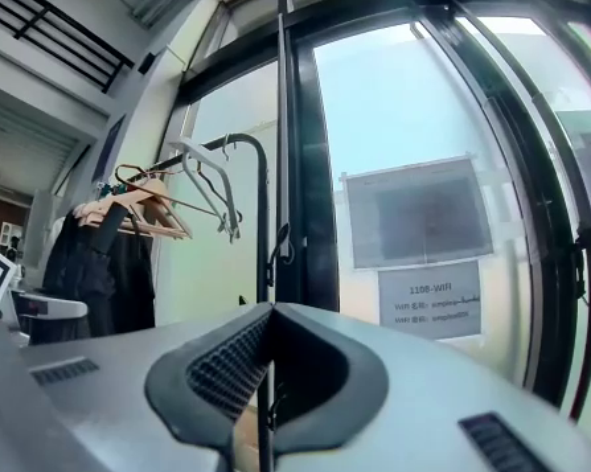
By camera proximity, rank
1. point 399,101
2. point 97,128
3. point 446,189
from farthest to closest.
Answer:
point 97,128 > point 399,101 > point 446,189

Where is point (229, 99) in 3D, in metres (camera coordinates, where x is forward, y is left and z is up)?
(1.020, 0.408, 0.844)

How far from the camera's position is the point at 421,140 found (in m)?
0.56

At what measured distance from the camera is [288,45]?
0.78m

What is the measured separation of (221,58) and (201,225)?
1109mm

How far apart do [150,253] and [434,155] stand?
1.18 m

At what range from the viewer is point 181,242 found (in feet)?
3.03

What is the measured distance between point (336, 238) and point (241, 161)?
21.82 inches

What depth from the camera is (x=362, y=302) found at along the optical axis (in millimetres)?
582

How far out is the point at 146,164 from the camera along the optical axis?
935 mm

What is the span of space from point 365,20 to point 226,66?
907 mm

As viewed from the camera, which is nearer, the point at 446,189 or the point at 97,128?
the point at 446,189

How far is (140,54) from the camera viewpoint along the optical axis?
1.39m

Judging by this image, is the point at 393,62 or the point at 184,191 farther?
the point at 184,191

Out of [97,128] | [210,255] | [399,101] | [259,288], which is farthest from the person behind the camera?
[97,128]

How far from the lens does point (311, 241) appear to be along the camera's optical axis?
655 mm

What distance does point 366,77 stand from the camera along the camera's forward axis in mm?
653

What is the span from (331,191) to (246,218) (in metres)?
0.36

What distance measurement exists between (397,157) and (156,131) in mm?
1334

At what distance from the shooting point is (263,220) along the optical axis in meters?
0.39

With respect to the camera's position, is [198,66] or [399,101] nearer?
[399,101]

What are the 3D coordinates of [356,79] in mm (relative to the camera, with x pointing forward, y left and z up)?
(670, -274, 641)

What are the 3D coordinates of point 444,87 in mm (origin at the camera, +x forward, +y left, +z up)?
(529, -578, 518)
